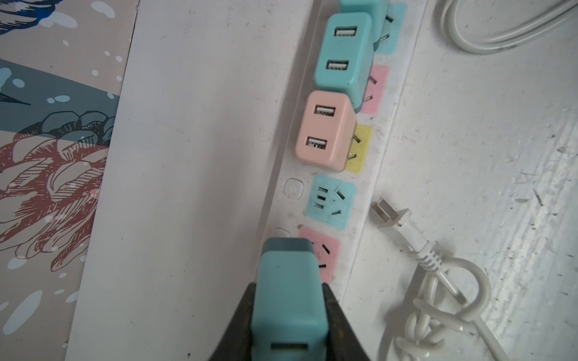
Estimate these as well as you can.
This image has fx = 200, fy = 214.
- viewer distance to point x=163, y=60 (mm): 289
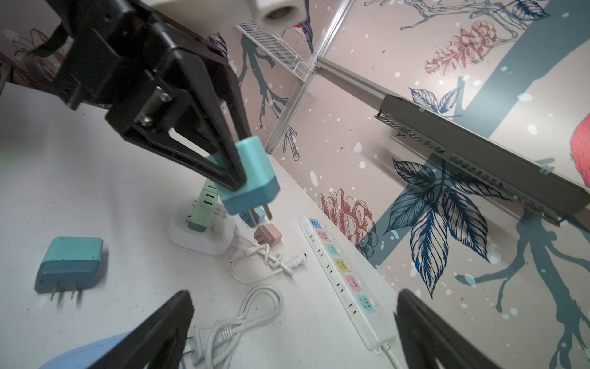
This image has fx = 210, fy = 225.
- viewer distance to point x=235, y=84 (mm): 167
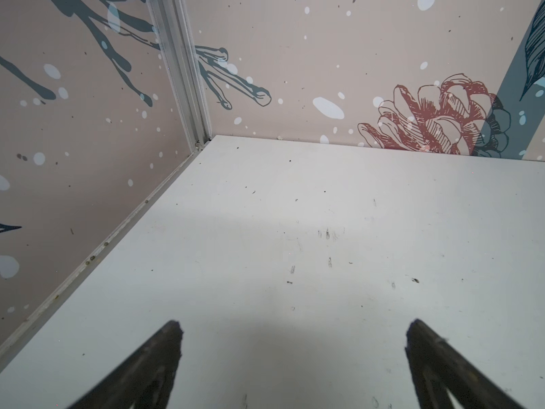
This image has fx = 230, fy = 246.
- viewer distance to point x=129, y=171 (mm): 377
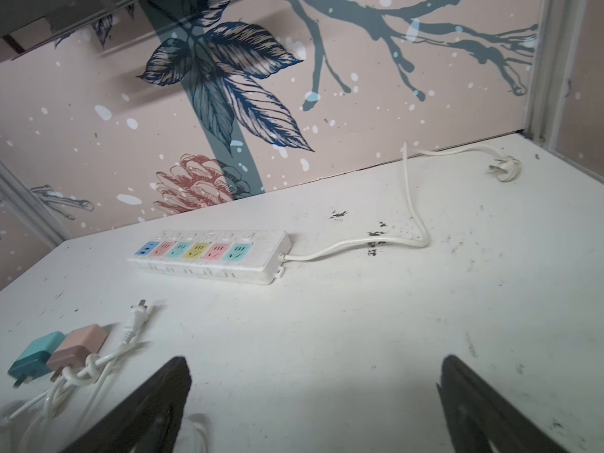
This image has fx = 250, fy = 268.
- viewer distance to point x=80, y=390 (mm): 309
